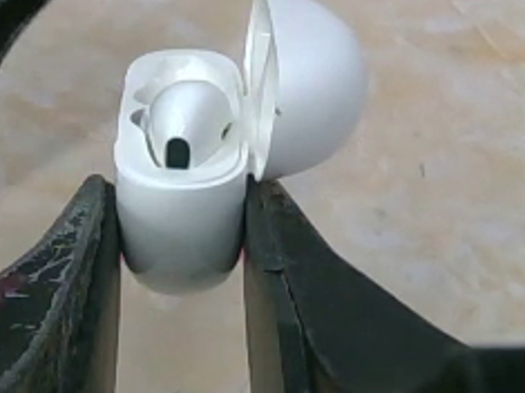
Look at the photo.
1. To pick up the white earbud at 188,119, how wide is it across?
roughly 1.4 cm
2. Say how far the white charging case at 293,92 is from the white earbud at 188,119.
roughly 1.6 cm
